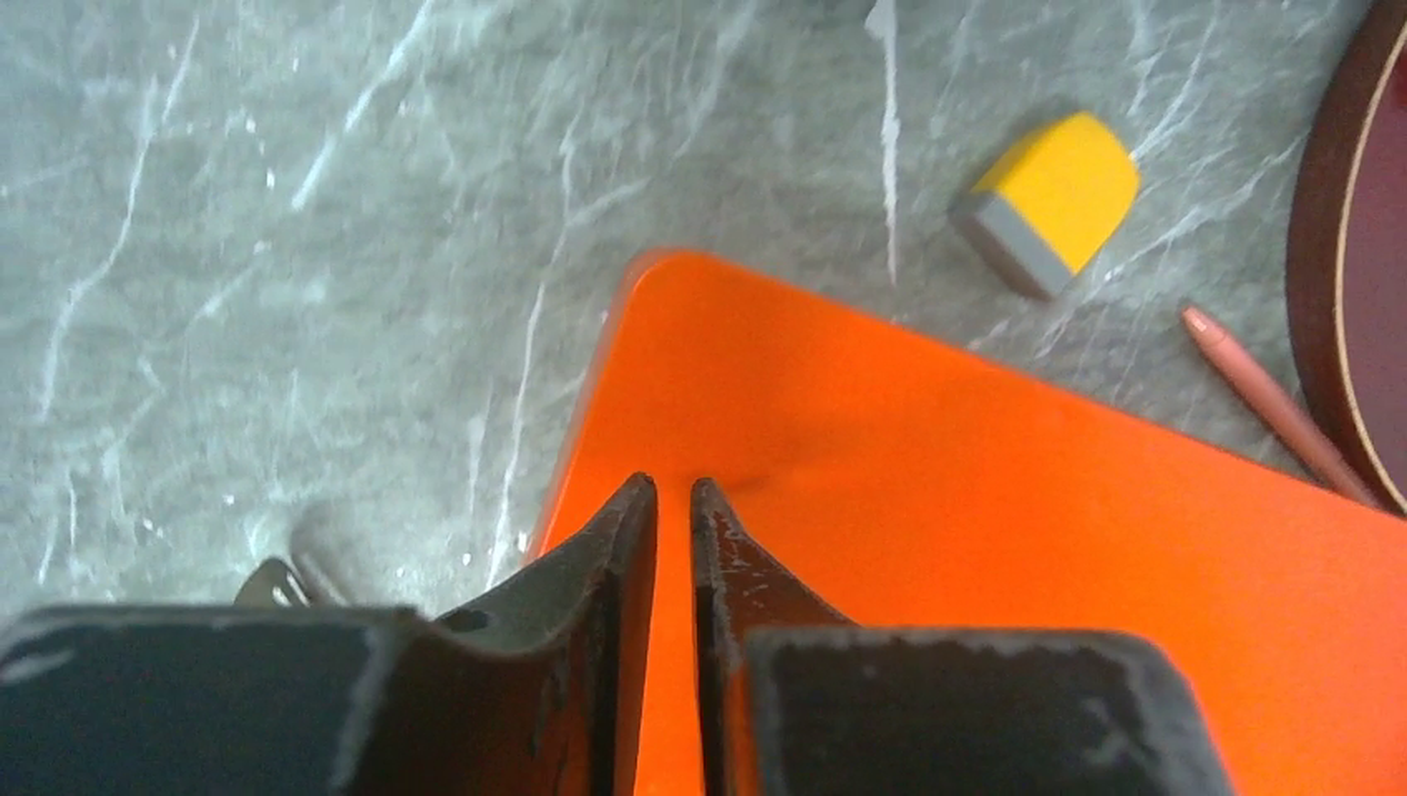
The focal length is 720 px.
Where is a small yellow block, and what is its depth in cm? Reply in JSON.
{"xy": [1037, 216], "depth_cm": 23.1}
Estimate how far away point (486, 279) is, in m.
0.232
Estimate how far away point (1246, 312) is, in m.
0.274
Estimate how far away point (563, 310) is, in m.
0.238
